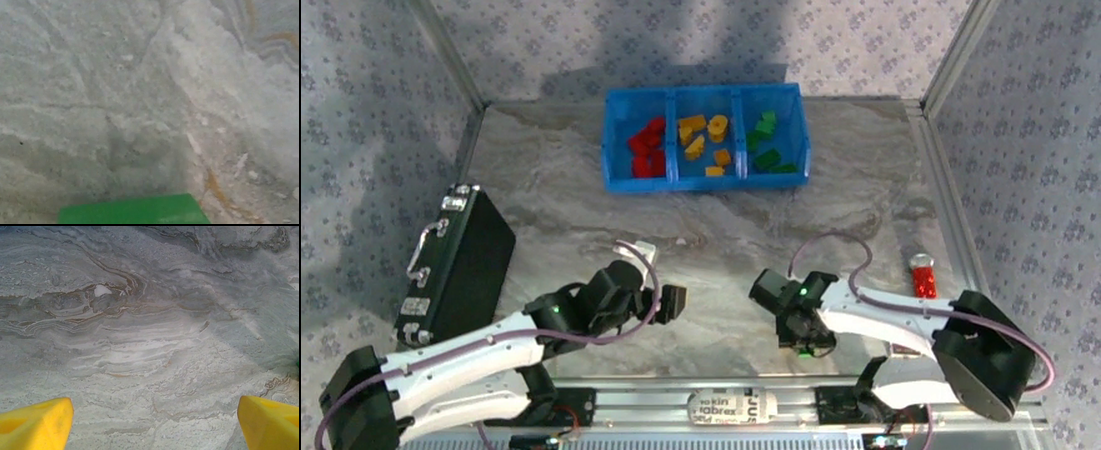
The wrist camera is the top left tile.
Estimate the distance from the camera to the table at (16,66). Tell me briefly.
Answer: About 2.9 in from the camera.
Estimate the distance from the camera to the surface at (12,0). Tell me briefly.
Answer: About 2.8 in from the camera.
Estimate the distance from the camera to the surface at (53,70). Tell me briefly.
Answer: About 3.0 in from the camera.
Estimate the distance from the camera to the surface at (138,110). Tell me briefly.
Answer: About 3.2 in from the camera.
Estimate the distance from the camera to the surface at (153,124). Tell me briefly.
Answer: About 3.3 in from the camera.
